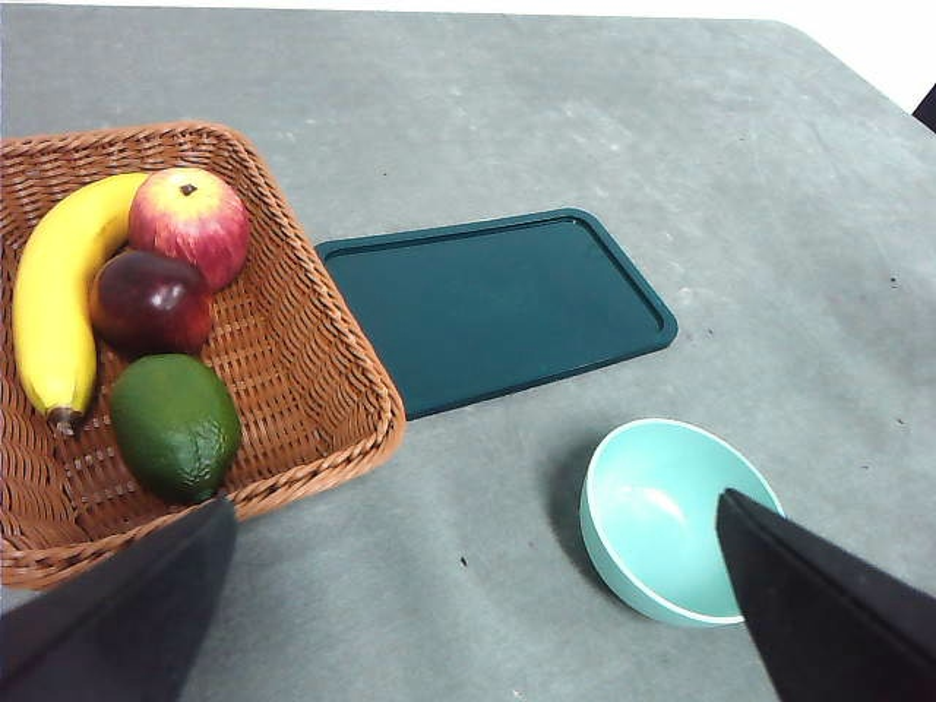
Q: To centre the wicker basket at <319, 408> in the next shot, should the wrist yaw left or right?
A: left
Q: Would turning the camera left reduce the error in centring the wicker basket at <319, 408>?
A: yes
